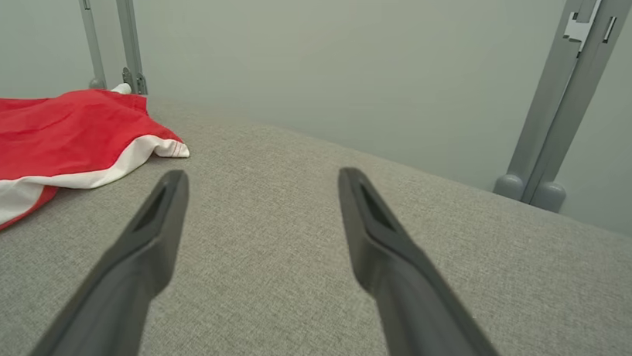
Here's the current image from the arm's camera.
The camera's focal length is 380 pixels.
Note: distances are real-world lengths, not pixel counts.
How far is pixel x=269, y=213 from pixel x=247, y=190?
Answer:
40 millimetres
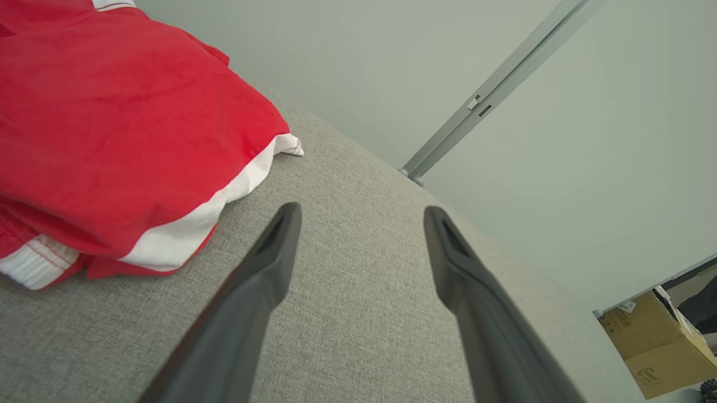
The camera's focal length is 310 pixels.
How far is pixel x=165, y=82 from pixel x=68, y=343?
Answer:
161 millimetres
